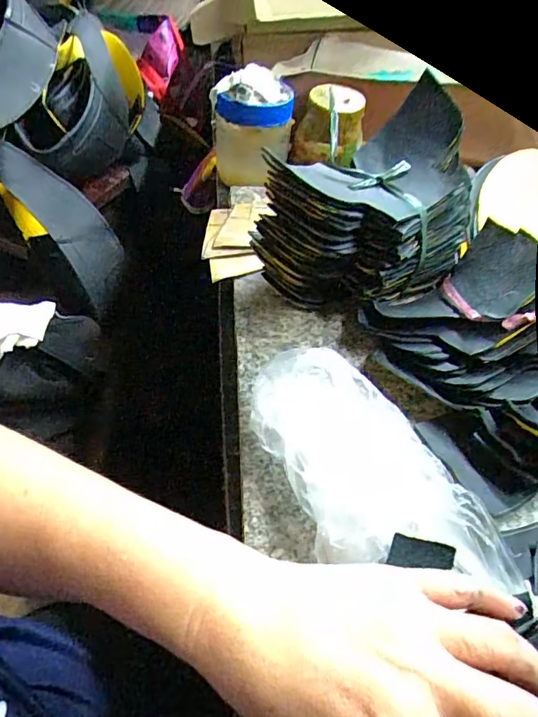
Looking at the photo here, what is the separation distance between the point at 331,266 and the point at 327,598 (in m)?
0.21

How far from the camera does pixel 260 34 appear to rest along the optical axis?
23.94 inches

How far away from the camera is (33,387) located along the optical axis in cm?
58.0

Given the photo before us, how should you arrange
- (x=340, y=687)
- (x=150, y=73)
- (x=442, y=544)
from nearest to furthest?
(x=340, y=687), (x=442, y=544), (x=150, y=73)

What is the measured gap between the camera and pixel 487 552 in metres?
0.24

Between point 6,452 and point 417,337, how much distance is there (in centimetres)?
26.8

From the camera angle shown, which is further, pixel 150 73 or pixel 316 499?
pixel 150 73

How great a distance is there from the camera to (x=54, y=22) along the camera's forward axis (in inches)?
31.96

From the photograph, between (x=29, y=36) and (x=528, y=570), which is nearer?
(x=528, y=570)

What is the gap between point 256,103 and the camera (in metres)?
0.47

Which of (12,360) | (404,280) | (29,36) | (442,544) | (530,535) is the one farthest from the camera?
(29,36)

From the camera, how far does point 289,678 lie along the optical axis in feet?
0.62

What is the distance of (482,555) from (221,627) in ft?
0.43

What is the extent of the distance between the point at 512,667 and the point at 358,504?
3.80 inches

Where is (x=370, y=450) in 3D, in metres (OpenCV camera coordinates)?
(0.056, 0.051, 0.274)

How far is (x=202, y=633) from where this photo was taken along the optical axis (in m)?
0.20

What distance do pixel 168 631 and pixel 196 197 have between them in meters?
0.52

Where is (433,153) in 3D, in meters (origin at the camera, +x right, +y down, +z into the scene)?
(0.127, -0.157, 0.382)

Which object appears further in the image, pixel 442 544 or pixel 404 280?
pixel 404 280

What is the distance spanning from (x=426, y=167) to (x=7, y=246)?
576mm

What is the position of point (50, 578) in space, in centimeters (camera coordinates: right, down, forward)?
(-10.5, 10.6, 23.9)

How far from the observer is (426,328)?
0.35m

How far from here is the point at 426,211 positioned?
35.2 cm
